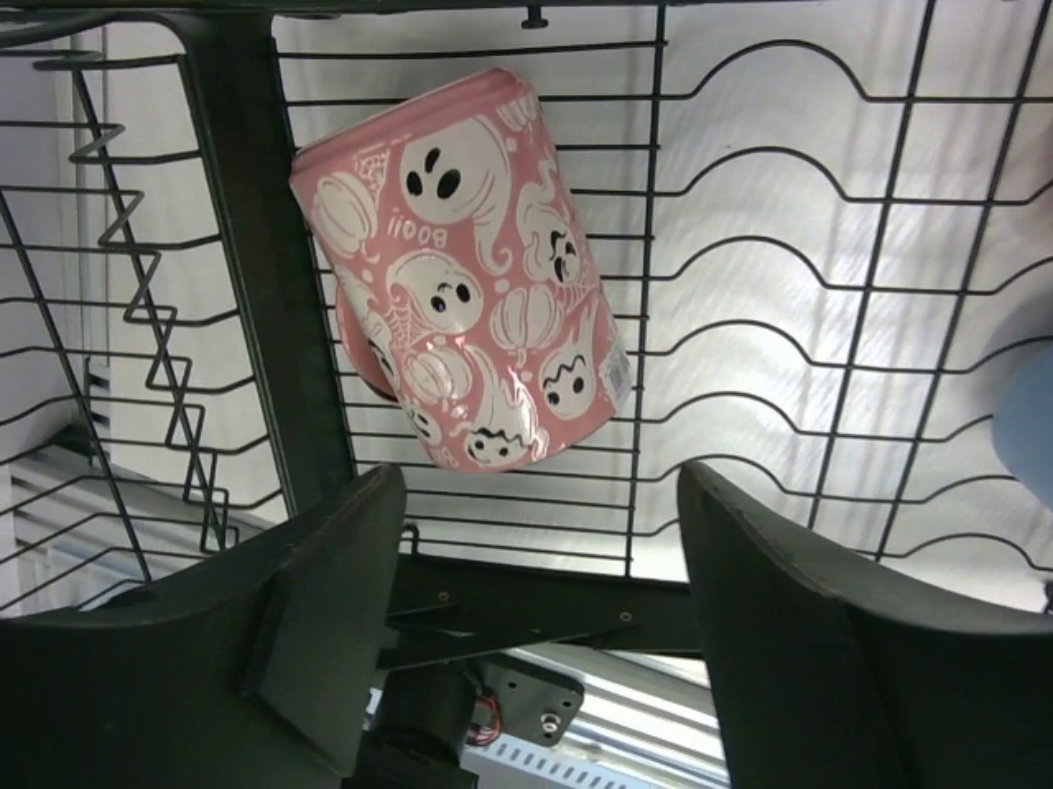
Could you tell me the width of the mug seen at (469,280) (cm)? Somewhere near 9 cm.
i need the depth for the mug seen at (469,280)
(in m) The mug seen at (469,280) sits about 0.19 m away.
